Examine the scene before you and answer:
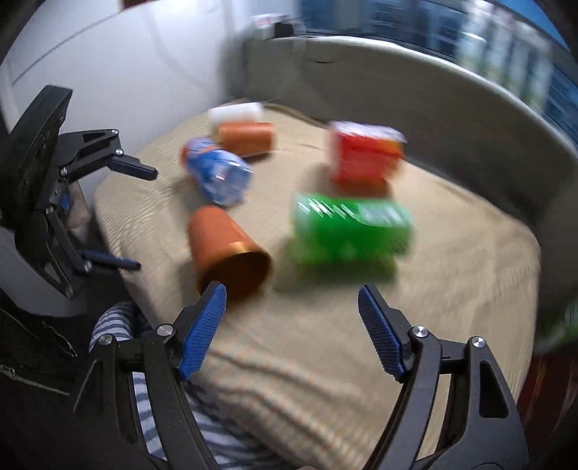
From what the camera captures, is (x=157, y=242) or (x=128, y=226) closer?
(x=157, y=242)

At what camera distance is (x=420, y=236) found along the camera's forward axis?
0.801 ft

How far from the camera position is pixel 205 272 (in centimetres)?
16.3

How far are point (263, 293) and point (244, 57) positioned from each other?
2.049 ft

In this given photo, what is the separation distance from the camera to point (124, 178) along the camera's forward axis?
1.198 feet

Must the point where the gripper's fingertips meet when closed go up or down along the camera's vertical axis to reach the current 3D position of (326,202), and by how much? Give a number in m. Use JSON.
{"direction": "up", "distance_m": 0.061}

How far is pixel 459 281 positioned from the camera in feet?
0.651

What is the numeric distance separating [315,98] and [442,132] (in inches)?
11.24

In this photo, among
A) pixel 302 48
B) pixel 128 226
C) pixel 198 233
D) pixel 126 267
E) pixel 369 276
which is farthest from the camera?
pixel 302 48

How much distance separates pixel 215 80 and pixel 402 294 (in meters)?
0.703

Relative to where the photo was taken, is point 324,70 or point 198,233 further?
point 324,70

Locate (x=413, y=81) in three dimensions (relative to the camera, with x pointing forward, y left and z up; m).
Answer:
(0.287, -0.220, 0.264)

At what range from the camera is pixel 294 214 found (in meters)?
0.198

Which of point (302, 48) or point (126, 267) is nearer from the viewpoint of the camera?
point (126, 267)

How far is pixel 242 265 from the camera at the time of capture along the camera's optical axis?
0.215 m

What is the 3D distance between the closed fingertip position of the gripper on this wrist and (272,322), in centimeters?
8.1

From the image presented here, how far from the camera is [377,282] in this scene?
21.1cm

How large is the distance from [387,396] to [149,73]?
2.405 feet

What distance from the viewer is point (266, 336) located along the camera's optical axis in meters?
0.183

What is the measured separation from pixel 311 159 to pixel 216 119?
0.191 m

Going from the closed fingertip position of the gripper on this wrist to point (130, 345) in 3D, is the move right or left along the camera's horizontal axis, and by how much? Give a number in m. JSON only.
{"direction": "left", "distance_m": 0.063}

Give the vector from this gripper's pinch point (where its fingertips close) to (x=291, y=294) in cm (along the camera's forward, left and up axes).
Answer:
(8.0, 0.0, -2.6)

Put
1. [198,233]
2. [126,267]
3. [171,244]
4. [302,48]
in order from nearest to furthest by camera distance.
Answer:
[126,267], [198,233], [171,244], [302,48]

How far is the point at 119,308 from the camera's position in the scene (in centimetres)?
27.2

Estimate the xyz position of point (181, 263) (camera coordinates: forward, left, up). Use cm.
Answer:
(23.5, 12.6, -3.9)

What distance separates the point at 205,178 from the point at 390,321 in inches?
9.86

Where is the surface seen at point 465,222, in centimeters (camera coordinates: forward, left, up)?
(25.1, -25.5, 1.0)
